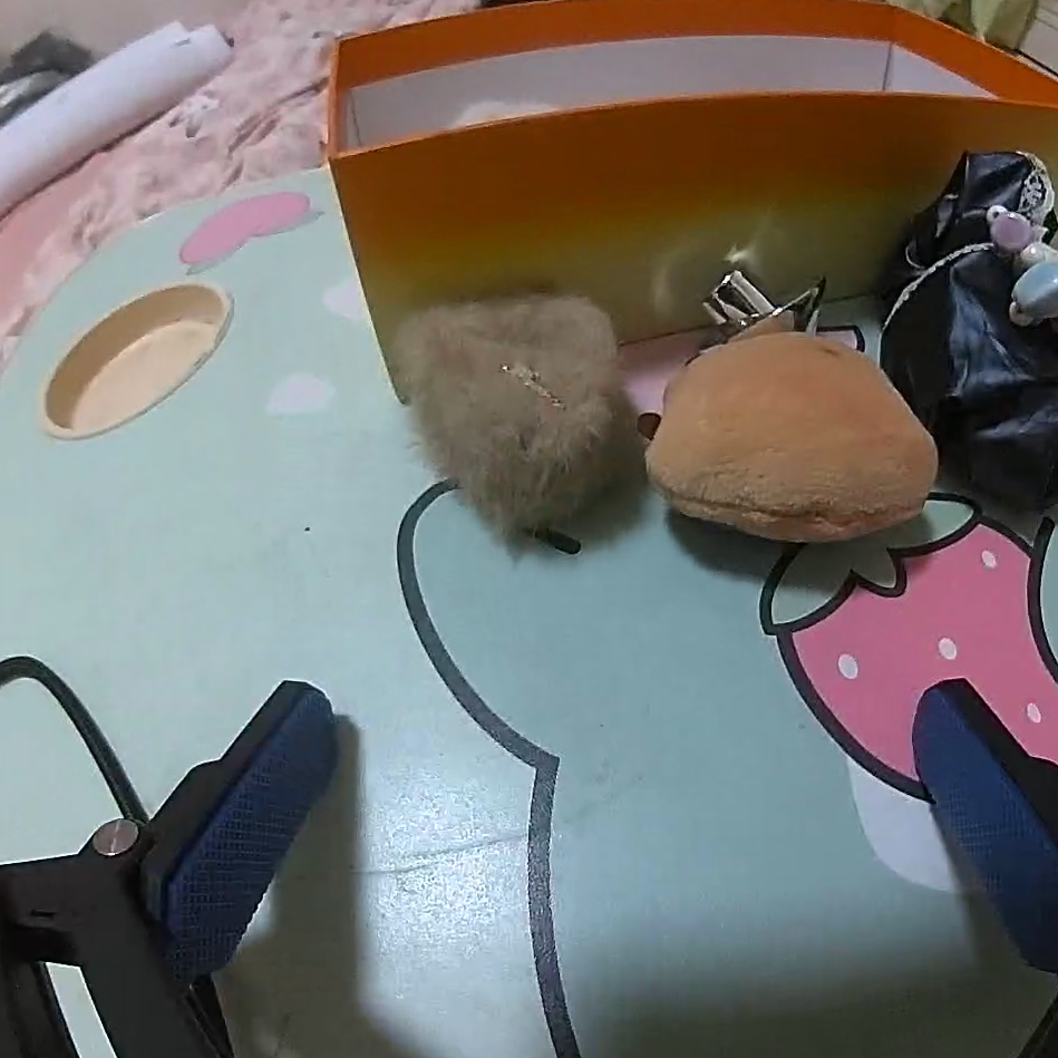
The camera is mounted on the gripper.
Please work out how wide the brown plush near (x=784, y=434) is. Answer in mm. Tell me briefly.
The span of the brown plush near (x=784, y=434) from edge to edge is 51 mm.
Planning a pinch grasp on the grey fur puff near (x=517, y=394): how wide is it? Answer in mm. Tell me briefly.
The grey fur puff near (x=517, y=394) is approximately 40 mm in width.
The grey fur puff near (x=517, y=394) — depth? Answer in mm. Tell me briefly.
The estimated depth of the grey fur puff near (x=517, y=394) from the camera is 121 mm.
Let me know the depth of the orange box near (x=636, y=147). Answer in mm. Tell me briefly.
The z-distance from the camera to the orange box near (x=636, y=147) is 131 mm.
